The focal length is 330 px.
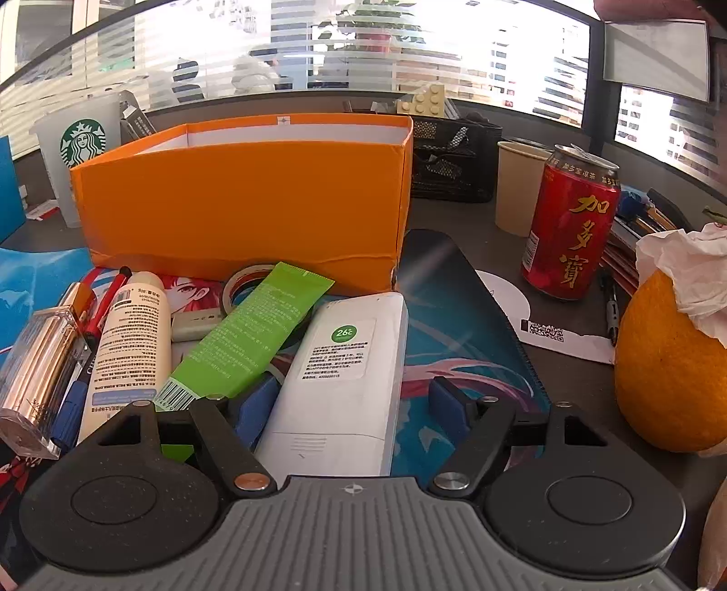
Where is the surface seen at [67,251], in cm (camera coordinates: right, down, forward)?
(-34.4, -6.2, 30.2)

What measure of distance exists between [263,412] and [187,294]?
0.504ft

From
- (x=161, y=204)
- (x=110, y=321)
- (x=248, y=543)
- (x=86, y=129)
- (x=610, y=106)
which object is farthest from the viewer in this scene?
(x=610, y=106)

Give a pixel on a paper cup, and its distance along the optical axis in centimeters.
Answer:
(518, 186), 30.7 centimeters

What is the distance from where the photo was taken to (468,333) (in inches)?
8.05

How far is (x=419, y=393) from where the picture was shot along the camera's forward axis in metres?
0.167

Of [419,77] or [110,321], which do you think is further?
[419,77]

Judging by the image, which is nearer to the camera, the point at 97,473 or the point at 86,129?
the point at 97,473

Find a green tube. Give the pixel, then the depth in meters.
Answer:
(255, 336), 0.162 meters

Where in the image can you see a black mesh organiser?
(455, 163)

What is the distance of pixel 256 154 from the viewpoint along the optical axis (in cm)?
18.2

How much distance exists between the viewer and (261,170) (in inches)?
7.37

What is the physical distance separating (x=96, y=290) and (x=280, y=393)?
23.0 cm

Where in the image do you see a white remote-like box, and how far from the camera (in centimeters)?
(341, 364), 13.1 centimeters

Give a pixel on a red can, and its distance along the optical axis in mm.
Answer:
[573,222], 197 mm

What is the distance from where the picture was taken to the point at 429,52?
1.289 ft

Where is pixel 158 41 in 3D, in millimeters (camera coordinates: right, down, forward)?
(-321, -434, 370)

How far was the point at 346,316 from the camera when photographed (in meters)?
0.158

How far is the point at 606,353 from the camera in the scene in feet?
0.610

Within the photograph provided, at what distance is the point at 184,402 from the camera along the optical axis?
0.427 feet

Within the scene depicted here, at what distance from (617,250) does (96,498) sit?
0.392 metres

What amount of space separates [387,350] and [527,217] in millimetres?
281

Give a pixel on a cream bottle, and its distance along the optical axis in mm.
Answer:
[132, 336], 155 mm
